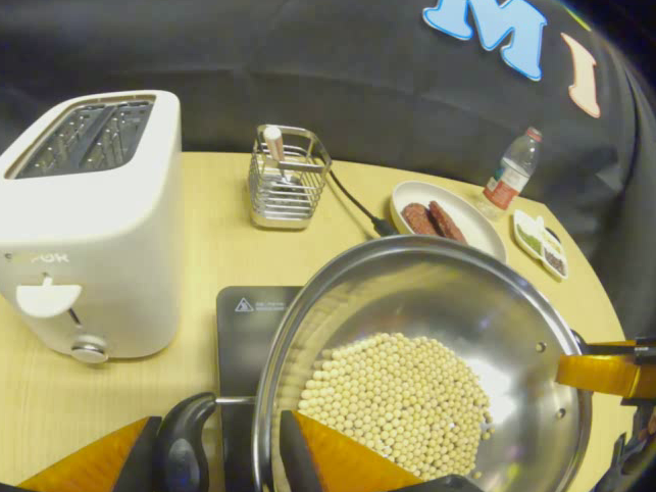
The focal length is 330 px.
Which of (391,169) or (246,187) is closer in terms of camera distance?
(246,187)

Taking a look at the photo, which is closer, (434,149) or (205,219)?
(205,219)

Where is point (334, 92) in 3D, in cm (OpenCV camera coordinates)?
(2.9, -27.1, 46.7)

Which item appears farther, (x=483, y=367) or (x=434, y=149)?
(x=434, y=149)

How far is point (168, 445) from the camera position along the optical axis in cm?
10.1

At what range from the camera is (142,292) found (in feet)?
0.516

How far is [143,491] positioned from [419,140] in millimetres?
666

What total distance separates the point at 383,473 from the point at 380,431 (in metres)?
0.122

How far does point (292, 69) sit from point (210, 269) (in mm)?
346

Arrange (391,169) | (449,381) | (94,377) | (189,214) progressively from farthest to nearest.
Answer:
1. (391,169)
2. (189,214)
3. (449,381)
4. (94,377)

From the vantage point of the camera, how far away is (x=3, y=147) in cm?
29.4

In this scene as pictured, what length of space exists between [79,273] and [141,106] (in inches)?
7.86

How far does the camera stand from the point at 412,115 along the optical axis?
0.542 meters

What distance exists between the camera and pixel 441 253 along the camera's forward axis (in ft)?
0.774

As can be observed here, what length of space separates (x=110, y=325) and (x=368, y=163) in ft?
1.809

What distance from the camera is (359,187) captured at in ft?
1.734

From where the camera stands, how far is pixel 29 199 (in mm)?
106

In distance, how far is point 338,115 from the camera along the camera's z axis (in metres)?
0.507

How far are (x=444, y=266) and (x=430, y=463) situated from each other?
0.168 meters

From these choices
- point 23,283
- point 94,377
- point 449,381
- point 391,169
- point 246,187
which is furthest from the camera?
point 391,169

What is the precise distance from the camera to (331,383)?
210 millimetres

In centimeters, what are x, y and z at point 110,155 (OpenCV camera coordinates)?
(-13.9, -7.5, 17.7)

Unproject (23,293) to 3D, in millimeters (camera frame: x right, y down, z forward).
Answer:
(-142, 23, 104)
